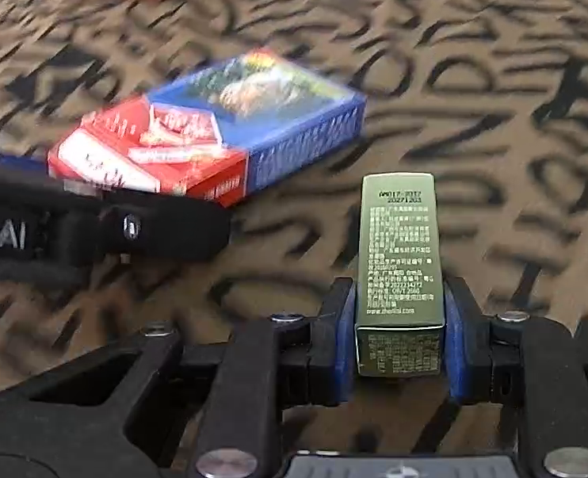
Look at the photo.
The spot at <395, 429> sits 15 centimetres from the camera.
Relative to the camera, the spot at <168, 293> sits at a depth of 19 centimetres.
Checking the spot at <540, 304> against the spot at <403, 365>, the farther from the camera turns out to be the spot at <540, 304>.
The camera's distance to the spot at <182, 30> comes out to 31 centimetres.
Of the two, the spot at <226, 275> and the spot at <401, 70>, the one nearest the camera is the spot at <226, 275>.
